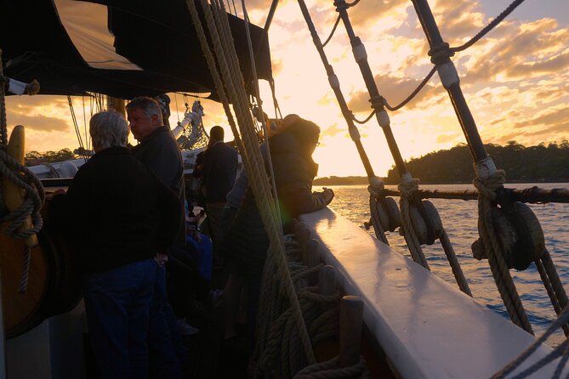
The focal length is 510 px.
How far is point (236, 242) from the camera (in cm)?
278.2
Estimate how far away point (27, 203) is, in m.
1.390
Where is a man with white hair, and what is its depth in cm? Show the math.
Pixel: (172, 176)
Opposite edges: (154, 99), (169, 377)
Apparent size = sqrt((169 - 154)^2 + (377 - 99)^2) = 278 px
Physical size ≈ 152.4 cm
Distance = focal length * physical size / apparent size = 510 * 152.4 / 278 = 279.6 cm
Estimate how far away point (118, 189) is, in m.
2.075
